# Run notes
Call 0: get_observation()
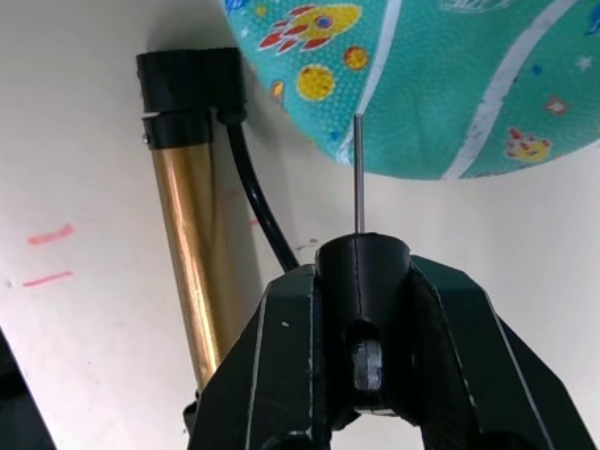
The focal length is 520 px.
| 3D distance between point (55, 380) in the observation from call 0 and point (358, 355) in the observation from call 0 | 23.2 cm |
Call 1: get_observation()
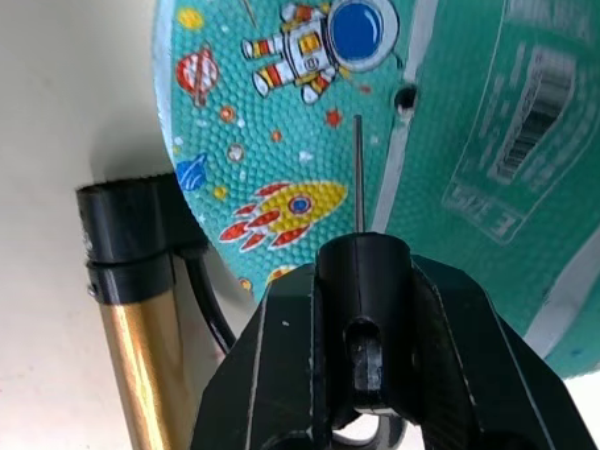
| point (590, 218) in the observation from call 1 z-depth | 10.3 cm |
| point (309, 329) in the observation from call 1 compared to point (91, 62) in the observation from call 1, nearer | point (309, 329) in the observation from call 1 |
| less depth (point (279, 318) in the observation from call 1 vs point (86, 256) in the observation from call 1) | point (279, 318) in the observation from call 1 |
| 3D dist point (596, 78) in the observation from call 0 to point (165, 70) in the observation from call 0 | 15.4 cm |
